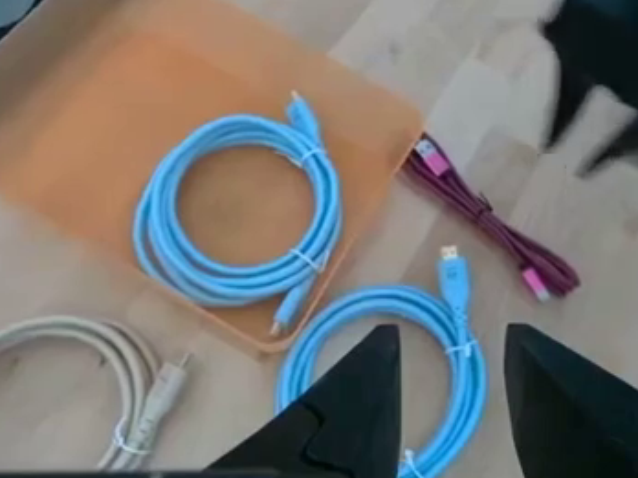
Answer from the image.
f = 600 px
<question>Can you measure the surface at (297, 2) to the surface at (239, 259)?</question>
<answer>about 230 millimetres</answer>
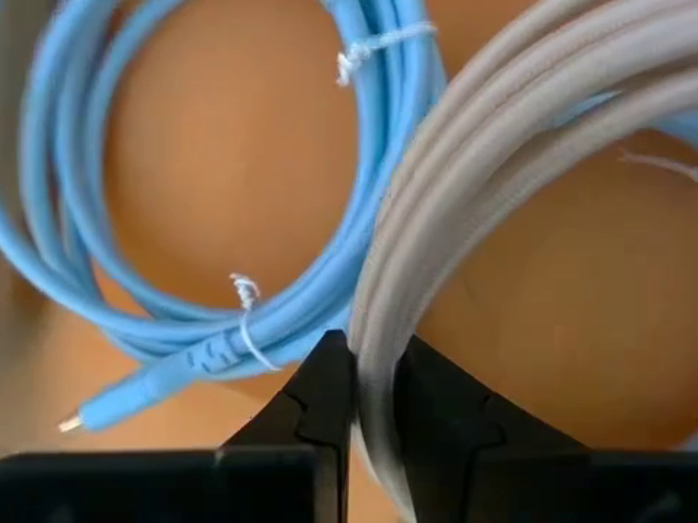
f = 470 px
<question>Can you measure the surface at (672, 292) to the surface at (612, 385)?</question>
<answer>about 31 millimetres</answer>
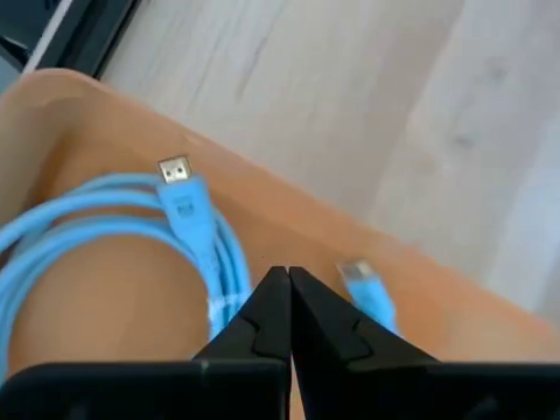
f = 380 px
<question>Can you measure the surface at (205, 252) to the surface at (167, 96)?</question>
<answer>about 82 millimetres</answer>
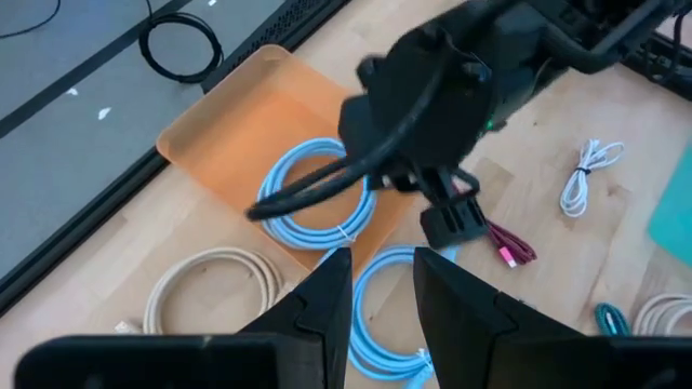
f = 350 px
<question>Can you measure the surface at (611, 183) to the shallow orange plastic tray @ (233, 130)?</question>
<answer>about 503 millimetres</answer>
